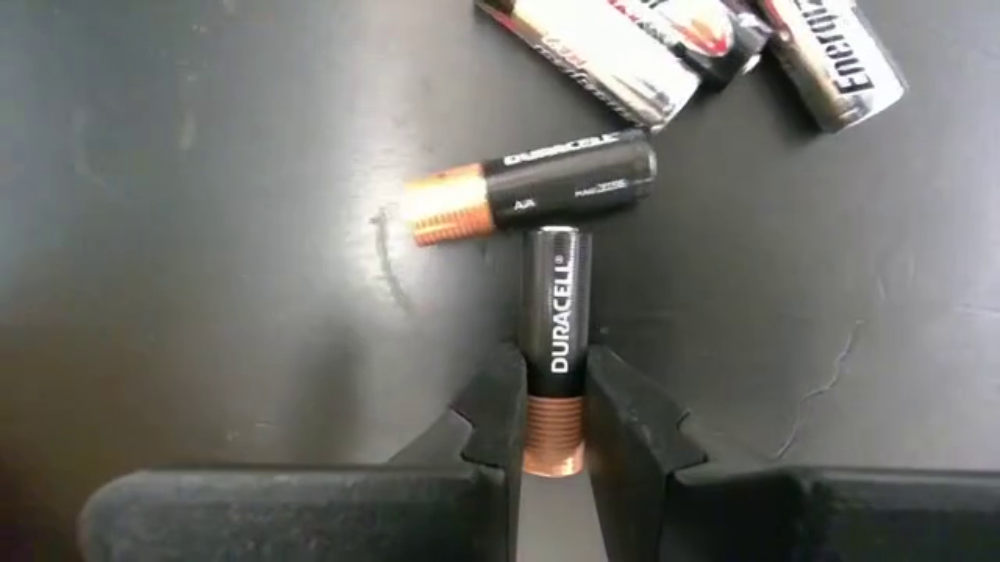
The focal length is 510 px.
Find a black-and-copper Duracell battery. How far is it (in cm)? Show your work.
Pixel: (574, 178)
Opposite edges: (407, 217), (655, 160)
Apparent size = sqrt((655 - 407)^2 + (217 - 160)^2) = 254 px
Physical size ≈ 5.2 cm
Depth = focal length * physical size / apparent size = 510 * 5.2 / 254 = 10.4 cm
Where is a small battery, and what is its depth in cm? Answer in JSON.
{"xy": [832, 53], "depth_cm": 9.9}
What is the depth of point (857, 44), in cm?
9.8
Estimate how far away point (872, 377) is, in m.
0.112
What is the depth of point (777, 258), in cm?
11.2
